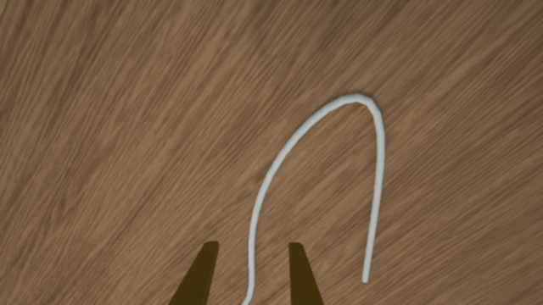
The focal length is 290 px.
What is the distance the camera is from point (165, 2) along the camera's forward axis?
0.547ft

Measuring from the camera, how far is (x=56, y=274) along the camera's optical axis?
262mm

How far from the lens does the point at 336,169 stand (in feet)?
0.686

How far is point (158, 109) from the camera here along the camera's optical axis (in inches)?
7.63

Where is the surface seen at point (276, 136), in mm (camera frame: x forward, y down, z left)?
(200, -11, -3)

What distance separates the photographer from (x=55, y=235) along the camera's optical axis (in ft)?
0.798

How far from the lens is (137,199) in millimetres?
225

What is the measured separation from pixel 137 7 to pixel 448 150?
216 millimetres

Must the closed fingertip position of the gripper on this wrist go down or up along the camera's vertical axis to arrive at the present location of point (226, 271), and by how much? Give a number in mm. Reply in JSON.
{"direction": "down", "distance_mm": 66}

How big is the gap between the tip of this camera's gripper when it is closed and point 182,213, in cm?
12.6

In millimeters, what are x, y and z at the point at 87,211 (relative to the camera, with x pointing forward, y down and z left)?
(231, 46, 145)

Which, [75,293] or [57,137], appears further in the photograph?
[75,293]

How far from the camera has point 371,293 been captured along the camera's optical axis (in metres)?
0.261

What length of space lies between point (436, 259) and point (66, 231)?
30.5 cm

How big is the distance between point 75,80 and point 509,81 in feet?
0.889

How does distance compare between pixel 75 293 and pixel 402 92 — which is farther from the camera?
pixel 75 293

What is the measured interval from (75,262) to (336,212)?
22.7 centimetres

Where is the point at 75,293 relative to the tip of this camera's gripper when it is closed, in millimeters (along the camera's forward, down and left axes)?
(152, 93, 175)

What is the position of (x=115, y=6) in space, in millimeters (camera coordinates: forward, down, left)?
(168, -84, 89)

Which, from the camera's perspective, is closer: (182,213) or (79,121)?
(79,121)

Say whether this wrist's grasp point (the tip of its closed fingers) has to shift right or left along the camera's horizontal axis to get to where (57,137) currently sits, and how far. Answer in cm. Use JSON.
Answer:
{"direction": "left", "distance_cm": 14.2}

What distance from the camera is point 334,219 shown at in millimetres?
228

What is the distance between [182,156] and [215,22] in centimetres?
9.2

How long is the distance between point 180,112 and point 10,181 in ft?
0.484

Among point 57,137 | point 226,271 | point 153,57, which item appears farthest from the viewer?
point 226,271

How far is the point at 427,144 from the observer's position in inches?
7.83

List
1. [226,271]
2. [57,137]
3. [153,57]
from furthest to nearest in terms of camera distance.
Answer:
[226,271]
[57,137]
[153,57]
